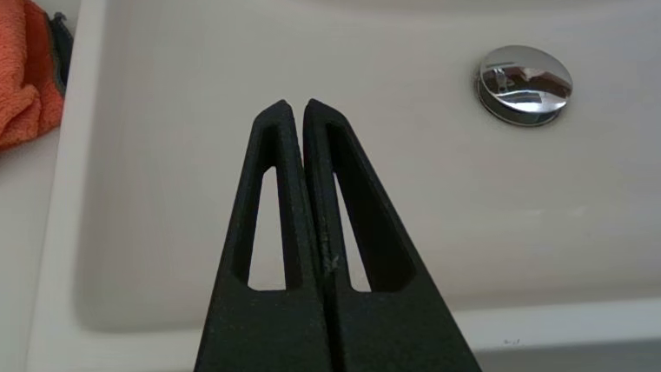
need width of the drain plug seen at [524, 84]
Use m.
~0.066 m
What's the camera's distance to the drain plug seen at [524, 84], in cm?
~41.9 cm
